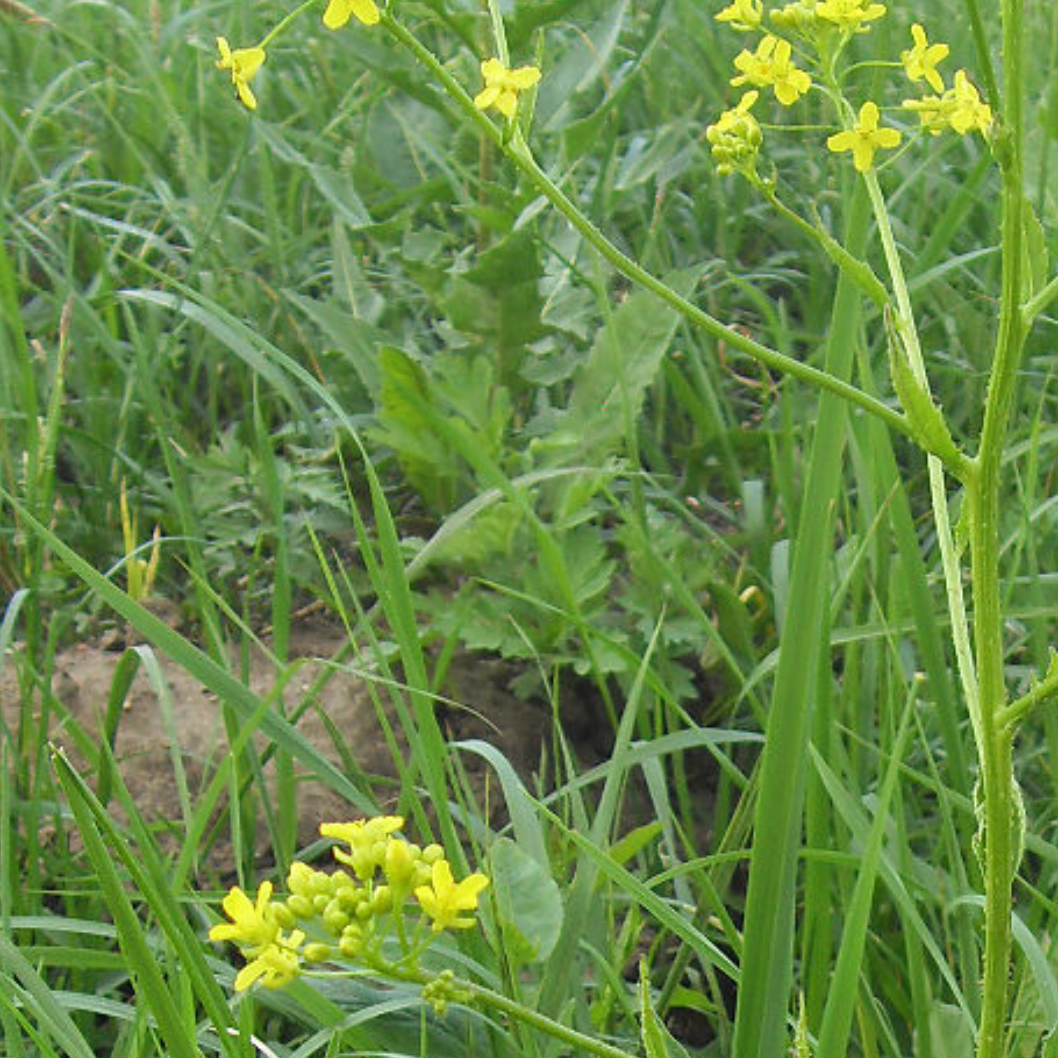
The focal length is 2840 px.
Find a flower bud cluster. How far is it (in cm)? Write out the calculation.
Pixel: (349, 910)
Edge pixels: (210, 938), (482, 875)
Apparent size = sqrt((482 - 210)**2 + (938 - 875)**2) = 279 px
Real size ~ 5.9 cm
Depth = focal length * real size / apparent size = 2840 * 5.9 / 279 = 60.1 cm
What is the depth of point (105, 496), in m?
1.226
